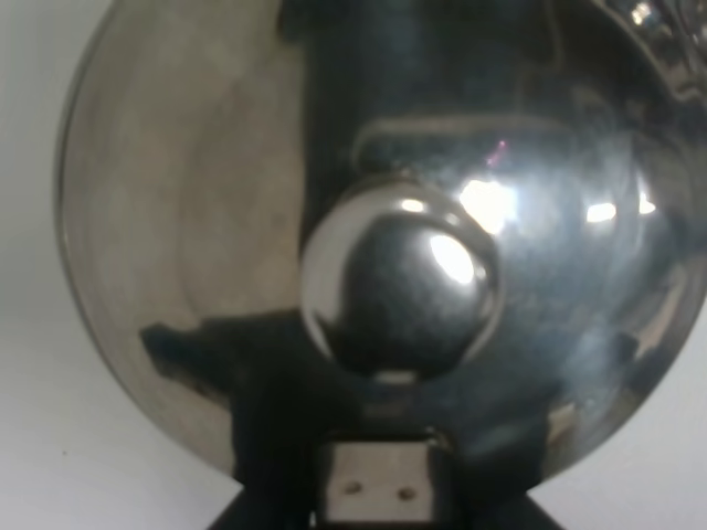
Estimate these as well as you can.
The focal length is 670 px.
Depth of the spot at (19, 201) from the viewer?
about 217 mm
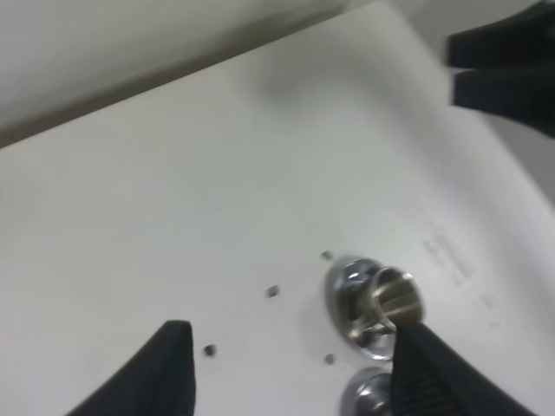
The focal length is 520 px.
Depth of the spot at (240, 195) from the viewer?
about 480 mm
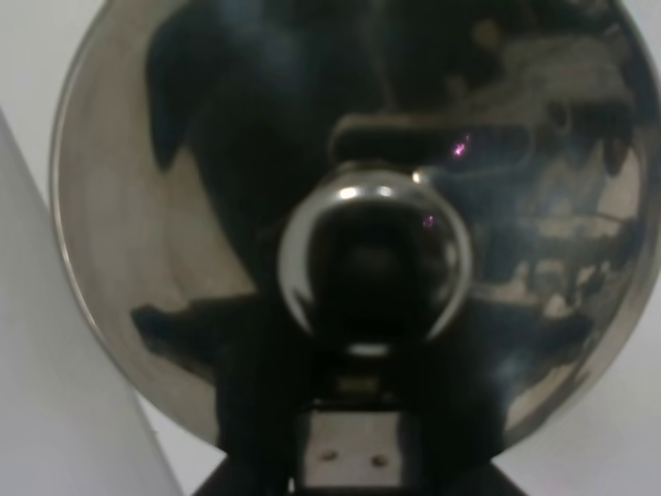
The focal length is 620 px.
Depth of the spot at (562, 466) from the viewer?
about 241 mm
